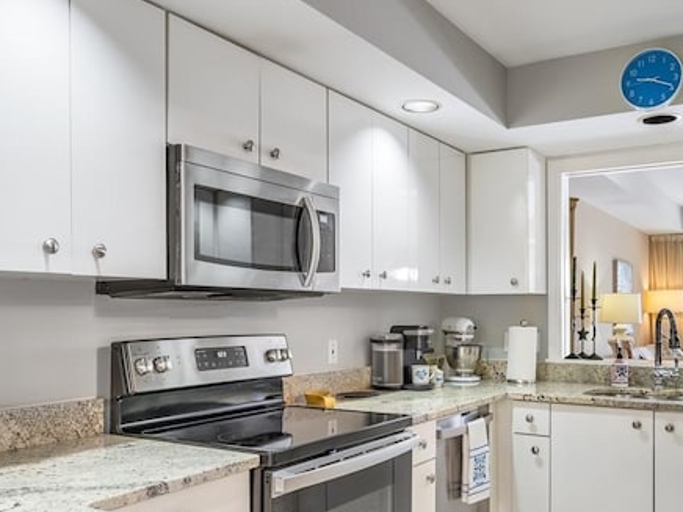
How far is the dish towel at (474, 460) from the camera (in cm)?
285.9
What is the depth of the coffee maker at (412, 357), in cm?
328.9
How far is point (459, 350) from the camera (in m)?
3.566
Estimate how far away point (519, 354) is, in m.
3.486
